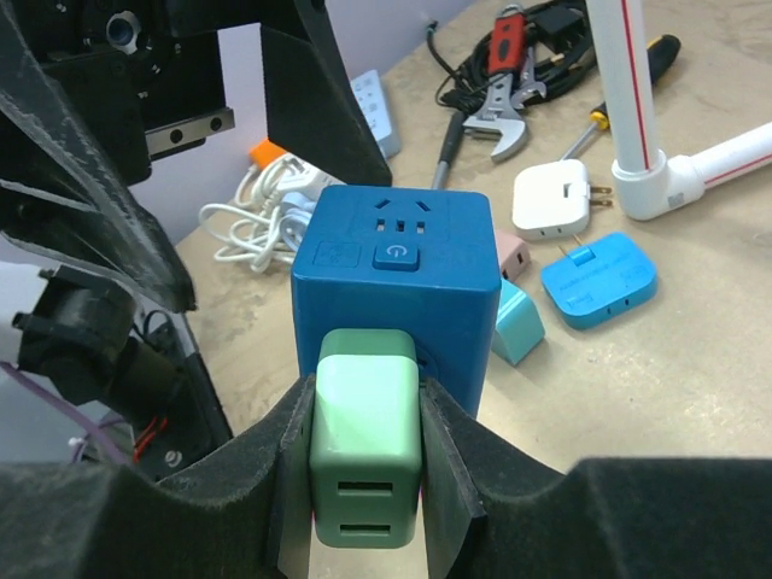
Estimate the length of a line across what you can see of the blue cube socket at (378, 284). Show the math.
Real size: about 5.7 cm
Edge pixels: (292, 267), (496, 308)
Size in pixels = sqrt((496 - 292)^2 + (308 - 267)^2) = 208 px
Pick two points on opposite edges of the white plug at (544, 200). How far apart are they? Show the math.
Real size: about 5.9 cm
Edge pixels: (512, 205), (591, 194)
Size in pixels = sqrt((591 - 512)^2 + (205 - 194)^2) = 80 px
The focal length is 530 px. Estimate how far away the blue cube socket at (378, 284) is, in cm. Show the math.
Distance = focal length * real size / size in pixels = 530 * 5.7 / 208 = 14.5 cm
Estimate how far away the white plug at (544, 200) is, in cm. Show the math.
Distance = focal length * real size / size in pixels = 530 * 5.9 / 80 = 39.1 cm
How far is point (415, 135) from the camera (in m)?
0.586
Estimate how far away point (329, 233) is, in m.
0.158
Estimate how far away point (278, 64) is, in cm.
21.4
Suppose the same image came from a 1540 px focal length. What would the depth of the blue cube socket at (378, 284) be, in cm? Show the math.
Distance = focal length * real size / size in pixels = 1540 * 5.7 / 208 = 42.2 cm
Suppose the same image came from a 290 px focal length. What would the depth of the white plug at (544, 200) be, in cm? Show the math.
Distance = focal length * real size / size in pixels = 290 * 5.9 / 80 = 21.4 cm
